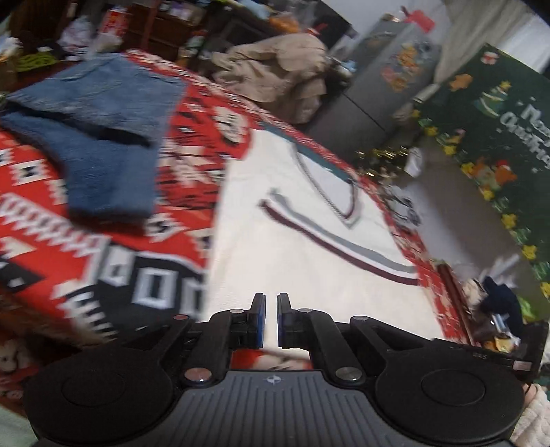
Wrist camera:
What's the z-distance of the surface at <268, 92> from the camera?
Answer:
~100.7 cm
Is the surface at <371, 143> less than 110 cm from the camera? (Y/N)
Answer:
N
What's the depth to the surface at <371, 77>?
Answer:
~138.7 cm
How far back from the lens is the surface at <472, 104>?
Answer:
~100.0 cm
Find which of the surface at <462, 189> and the surface at <238, 35> lies farther from the camera.
Answer:
The surface at <238, 35>
Say the depth of the surface at <473, 204>.
Answer:
~107.7 cm
how far apart the surface at <238, 35> and the surface at <268, 92>
Answer:
~97.3 cm
